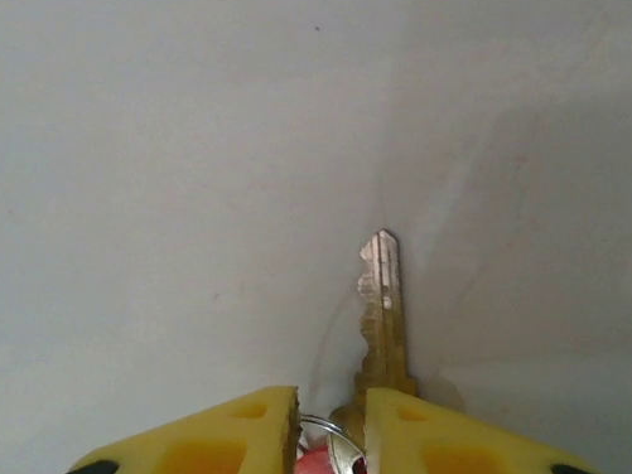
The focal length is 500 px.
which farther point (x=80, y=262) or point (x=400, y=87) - point (x=80, y=262)
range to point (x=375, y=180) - 9.4 cm
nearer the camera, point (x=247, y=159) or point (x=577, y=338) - point (x=577, y=338)
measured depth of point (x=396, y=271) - 9.4 cm
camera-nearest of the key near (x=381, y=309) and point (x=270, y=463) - point (x=270, y=463)
